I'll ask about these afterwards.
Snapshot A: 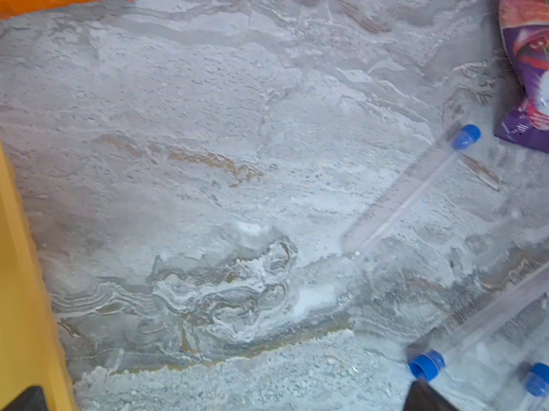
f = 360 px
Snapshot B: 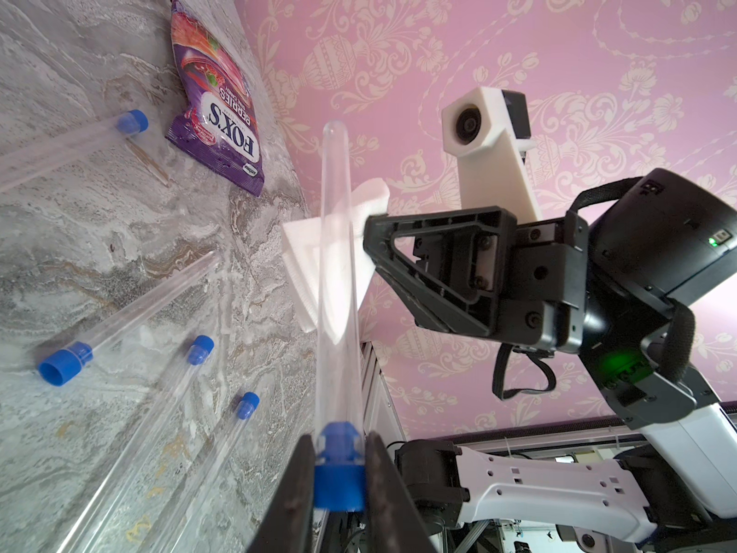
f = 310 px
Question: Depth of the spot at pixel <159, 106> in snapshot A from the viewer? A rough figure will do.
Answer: Roughly 26 centimeters from the viewpoint.

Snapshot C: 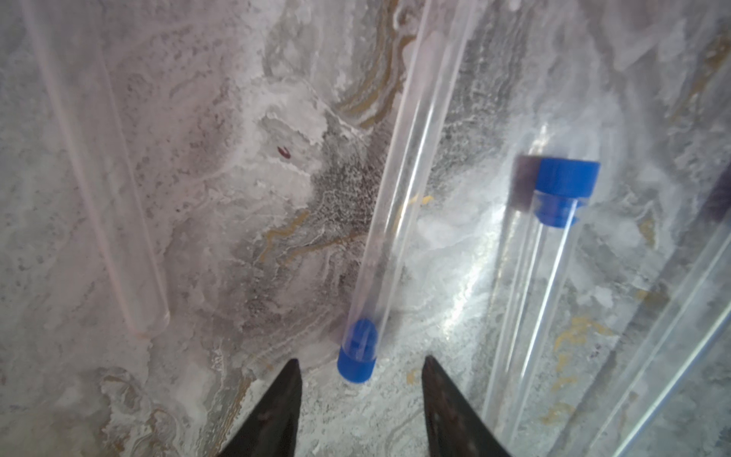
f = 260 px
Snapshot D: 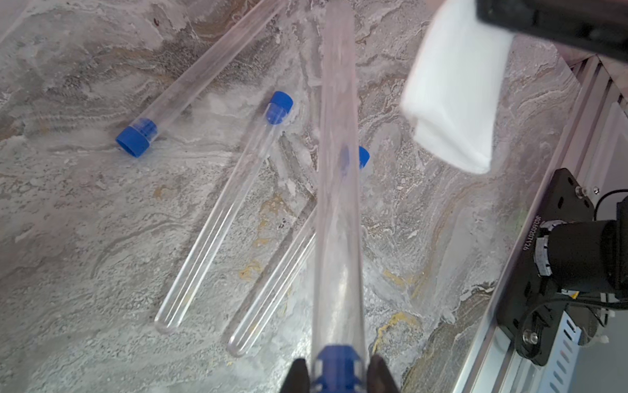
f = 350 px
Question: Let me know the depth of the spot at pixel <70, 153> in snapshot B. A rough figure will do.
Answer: 18 centimeters or so.

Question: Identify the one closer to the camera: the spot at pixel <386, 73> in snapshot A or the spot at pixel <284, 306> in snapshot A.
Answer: Going with the spot at pixel <284, 306> in snapshot A.

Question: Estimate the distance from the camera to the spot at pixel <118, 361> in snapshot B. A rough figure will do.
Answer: Approximately 19 centimeters.

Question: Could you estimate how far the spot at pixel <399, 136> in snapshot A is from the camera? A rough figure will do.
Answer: Maybe 32 centimeters.

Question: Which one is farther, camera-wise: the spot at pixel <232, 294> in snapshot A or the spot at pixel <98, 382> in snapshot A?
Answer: The spot at pixel <232, 294> in snapshot A is deeper.

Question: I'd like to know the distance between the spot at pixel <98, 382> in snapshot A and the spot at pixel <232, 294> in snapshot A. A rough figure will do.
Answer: roughly 10 centimeters

